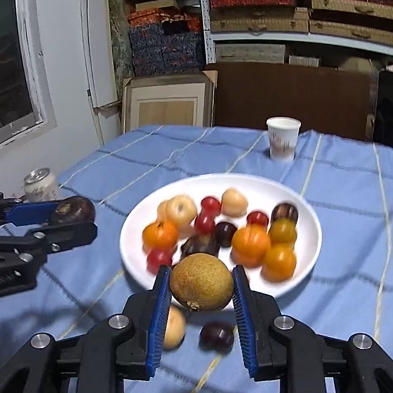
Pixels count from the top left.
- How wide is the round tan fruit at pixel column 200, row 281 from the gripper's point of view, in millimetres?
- I'd estimate 27 millimetres.
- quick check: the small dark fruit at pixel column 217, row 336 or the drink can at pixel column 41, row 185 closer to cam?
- The small dark fruit, I think.
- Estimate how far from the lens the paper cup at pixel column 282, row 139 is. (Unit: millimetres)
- Roughly 518 millimetres from the viewpoint.
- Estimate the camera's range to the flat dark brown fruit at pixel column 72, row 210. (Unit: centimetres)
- Depth: 18.0 centimetres.
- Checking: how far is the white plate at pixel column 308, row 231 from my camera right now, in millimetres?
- 324 millimetres or so.
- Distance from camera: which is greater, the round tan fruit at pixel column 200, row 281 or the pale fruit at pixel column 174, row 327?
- The pale fruit, I'd say.
